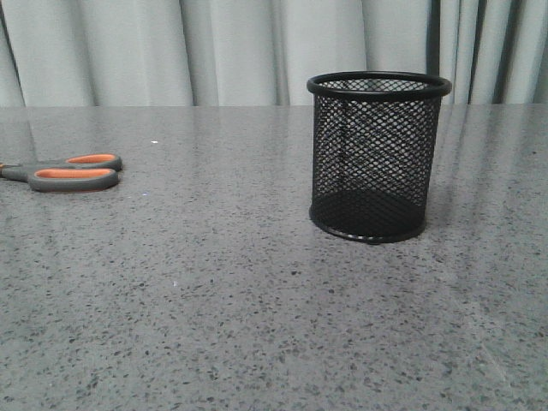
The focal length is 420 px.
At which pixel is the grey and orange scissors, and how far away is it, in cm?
(77, 173), 37.1 cm
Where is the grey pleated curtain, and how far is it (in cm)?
(53, 52), 63.7 cm
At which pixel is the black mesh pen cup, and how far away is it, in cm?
(374, 151), 24.9 cm
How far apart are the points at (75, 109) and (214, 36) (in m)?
0.249
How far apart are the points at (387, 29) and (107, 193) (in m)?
0.528
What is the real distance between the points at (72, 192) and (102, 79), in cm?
42.3
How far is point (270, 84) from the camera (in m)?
0.669
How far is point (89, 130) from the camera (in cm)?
68.6
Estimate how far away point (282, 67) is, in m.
0.706
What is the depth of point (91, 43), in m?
0.679
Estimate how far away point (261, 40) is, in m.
0.643
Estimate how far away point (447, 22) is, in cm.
63.9
